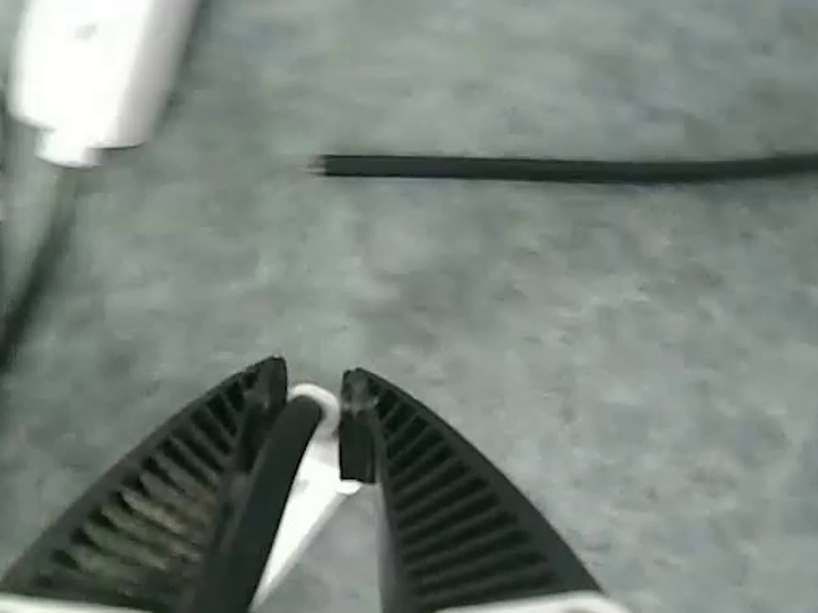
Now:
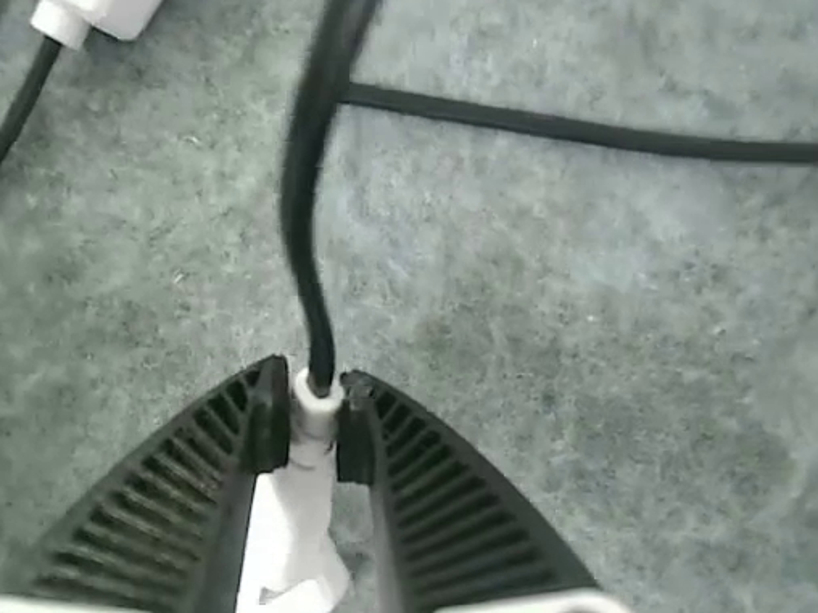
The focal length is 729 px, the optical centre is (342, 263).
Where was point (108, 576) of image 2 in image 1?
on the gripper
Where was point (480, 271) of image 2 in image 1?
[490, 309]
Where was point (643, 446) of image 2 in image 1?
[656, 440]
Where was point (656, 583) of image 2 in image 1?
[681, 556]
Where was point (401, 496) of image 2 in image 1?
on the gripper
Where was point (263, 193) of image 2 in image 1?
[285, 269]
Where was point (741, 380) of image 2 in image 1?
[737, 372]
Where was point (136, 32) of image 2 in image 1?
[133, 141]
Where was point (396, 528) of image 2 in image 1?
on the gripper
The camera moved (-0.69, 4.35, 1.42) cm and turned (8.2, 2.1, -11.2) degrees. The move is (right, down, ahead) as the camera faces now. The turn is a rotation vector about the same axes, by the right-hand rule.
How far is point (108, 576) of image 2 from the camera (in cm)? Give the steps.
Match in image 1: it moves with the camera, so can't triangulate
Estimated depth ≈ 8.2 cm
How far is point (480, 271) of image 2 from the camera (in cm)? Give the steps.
Match in image 1: (490, 309)
Lens distortion: small
With the camera's turn undone = (490, 309) rotated by (-8.2, -2.1, 11.2) degrees = (443, 440)
Parallax in y = 440 - 271 = 169 px
Pixels from centre = 440 - 263 = 177 px
Depth = (focal length · move down - pixels from centre · move ahead) / parallax = (729 · 4.35 - 177 · 1.42) / 169 = (3171.15 - 251.34) / 169 = 2919.81 / 169 = 17.3 cm
